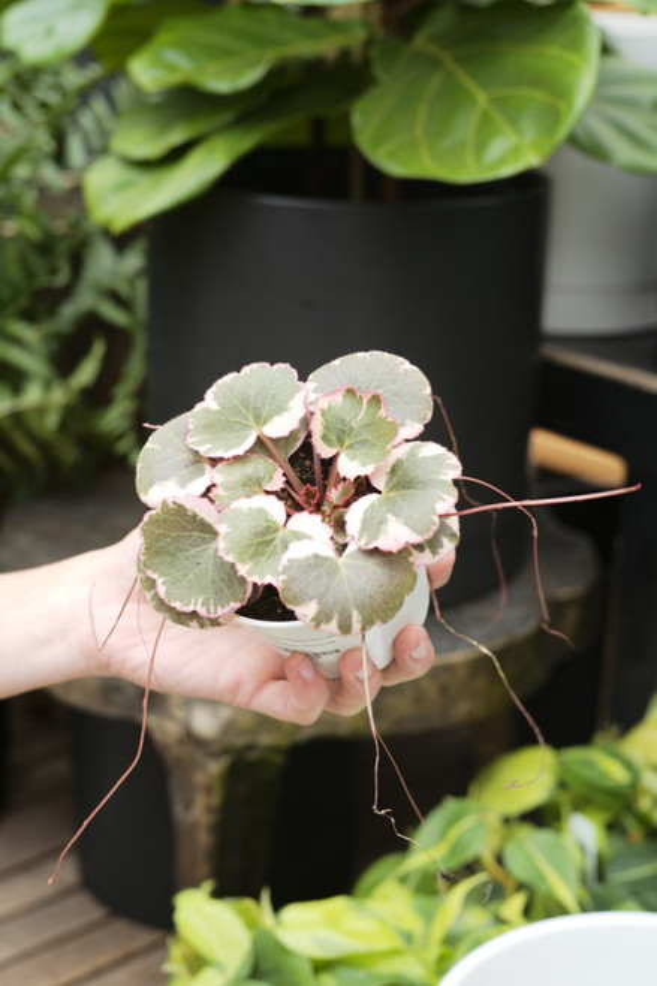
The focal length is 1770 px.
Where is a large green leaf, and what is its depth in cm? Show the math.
Pixel: (210, 156)
Edge pixels: (90, 213), (359, 75)
Size in the image = sqrt((359 - 90)^2 + (213 - 75)^2) = 302 px
Real size: about 22.5 cm
Distance from the camera = focal length * real size / size in the image = 1770 * 22.5 / 302 = 131.9 cm
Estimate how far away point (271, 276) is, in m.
1.309
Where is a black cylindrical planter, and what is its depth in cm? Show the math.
Pixel: (365, 301)
Edge pixels: (150, 241), (536, 364)
Size in the image = sqrt((536 - 150)^2 + (364 - 241)^2) = 405 px
Real size: about 30.2 cm
Distance from the camera = focal length * real size / size in the image = 1770 * 30.2 / 405 = 132.0 cm
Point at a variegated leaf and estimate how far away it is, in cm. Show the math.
Pixel: (344, 587)
Edge pixels: (280, 582), (410, 590)
Size in the image = sqrt((410 - 280)^2 + (590 - 582)^2) = 130 px
Real size: about 5.8 cm
Distance from the camera = focal length * real size / size in the image = 1770 * 5.8 / 130 = 79.0 cm
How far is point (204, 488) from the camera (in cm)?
82.2
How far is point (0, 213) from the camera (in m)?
1.765
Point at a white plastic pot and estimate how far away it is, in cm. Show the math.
Pixel: (335, 644)
Edge pixels: (268, 642), (425, 617)
Size in the image = sqrt((425 - 268)^2 + (642 - 617)^2) = 159 px
Real size: about 7.9 cm
Distance from the camera = focal length * real size / size in the image = 1770 * 7.9 / 159 = 87.9 cm
